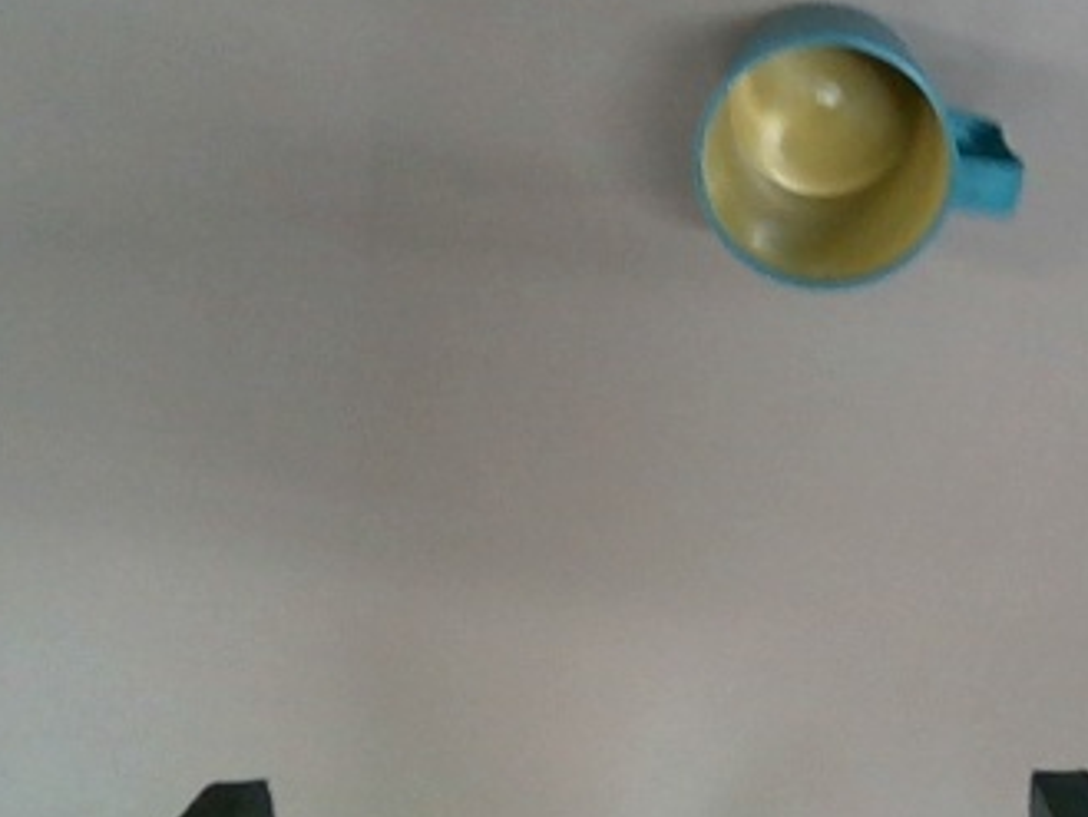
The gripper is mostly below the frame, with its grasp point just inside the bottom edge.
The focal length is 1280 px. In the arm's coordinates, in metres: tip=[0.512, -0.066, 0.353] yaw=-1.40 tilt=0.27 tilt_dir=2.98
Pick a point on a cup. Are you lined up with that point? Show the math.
Cup: at (838, 160)
Where the gripper would land: (780, 159)
Offset right in the image: about 0.022 m
Offset up in the image: about 0.000 m
Image right, in the arm's axes = (cos(yaw), sin(yaw)) = (cos(-1.40), sin(-1.40)) = (0.170, -0.985)
Image up, in the arm's axes = (-sin(yaw), cos(yaw)) = (0.985, 0.170)
Move = offset right * image right + offset up * image up = 0.022 * (0.170, -0.985) + 0.000 * (0.985, 0.170) = (0.004, -0.022) m
New position = tip + move = (0.512, -0.066) + (0.004, -0.022) = (0.516, -0.088) m
Distance to move = sqrt(0.004^2 + (-0.022)^2) = 0.022 m
Lined up (within 0.02 m)? 0.022 >= 0.02, so no
